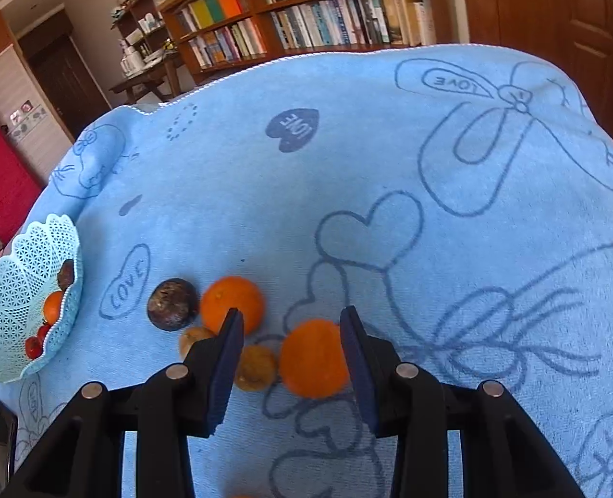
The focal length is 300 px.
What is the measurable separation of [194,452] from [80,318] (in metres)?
0.191

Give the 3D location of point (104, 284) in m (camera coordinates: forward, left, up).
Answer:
(0.246, 0.202, -0.038)

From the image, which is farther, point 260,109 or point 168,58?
point 168,58

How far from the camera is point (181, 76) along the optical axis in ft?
5.731

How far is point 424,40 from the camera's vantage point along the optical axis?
2.537 ft

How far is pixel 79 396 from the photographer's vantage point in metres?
0.057

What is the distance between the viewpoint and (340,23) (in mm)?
927

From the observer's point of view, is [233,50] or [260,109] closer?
[260,109]

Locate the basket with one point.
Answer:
(30,297)

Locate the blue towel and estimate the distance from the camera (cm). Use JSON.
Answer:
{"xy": [438, 163], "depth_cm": 21.0}

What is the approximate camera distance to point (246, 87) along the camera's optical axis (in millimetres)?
371

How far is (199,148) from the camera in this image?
0.336 metres

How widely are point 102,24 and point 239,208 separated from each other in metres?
4.110

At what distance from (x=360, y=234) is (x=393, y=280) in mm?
41

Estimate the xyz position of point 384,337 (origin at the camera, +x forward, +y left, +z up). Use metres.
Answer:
(0.155, -0.043, -0.049)

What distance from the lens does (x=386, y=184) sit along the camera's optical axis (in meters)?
0.214

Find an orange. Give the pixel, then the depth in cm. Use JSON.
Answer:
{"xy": [314, 358], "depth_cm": 13.3}

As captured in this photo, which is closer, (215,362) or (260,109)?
(215,362)

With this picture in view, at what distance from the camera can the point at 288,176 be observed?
0.253 metres

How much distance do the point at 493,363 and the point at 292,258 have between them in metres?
0.145

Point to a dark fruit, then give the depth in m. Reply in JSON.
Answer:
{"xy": [172, 303], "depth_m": 0.188}
